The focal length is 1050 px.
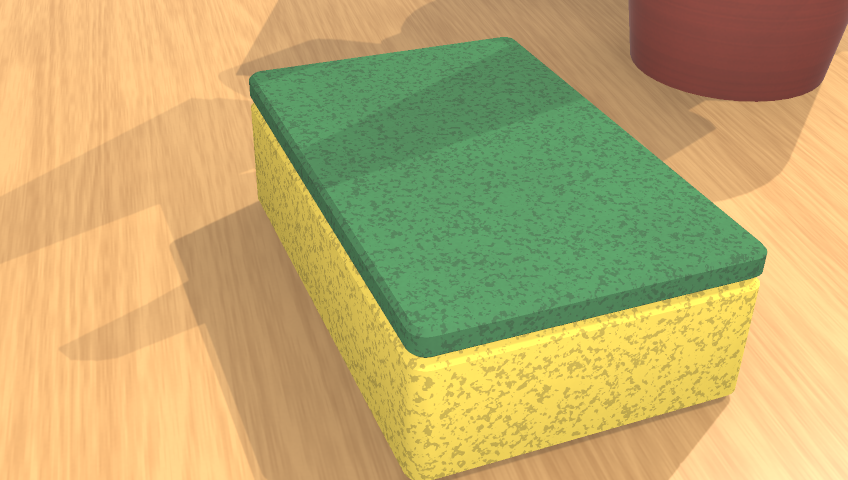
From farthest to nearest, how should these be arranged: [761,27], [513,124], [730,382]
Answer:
[761,27], [513,124], [730,382]

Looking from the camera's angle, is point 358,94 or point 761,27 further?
point 761,27

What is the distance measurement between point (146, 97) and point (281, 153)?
0.103 m

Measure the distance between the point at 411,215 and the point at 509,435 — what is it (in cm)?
4.4

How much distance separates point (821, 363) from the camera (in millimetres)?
217

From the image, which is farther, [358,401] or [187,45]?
[187,45]

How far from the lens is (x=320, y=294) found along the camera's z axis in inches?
8.66

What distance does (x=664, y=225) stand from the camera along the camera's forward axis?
195 mm

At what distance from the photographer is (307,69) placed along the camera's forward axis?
25.0 cm

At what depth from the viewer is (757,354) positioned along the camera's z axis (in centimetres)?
21.9

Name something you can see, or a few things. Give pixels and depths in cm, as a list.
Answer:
- sponge [496, 251]: 18.6 cm

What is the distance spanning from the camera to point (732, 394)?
0.684 ft

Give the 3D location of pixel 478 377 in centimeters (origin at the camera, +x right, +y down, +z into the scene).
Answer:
(0.9, 2.3, 17.6)

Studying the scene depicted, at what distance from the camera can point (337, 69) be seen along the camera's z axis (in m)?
0.250

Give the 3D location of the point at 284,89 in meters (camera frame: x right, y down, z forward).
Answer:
(-0.032, -0.034, 0.241)

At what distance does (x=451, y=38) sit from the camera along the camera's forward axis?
35.9cm

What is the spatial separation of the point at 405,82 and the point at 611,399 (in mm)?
93
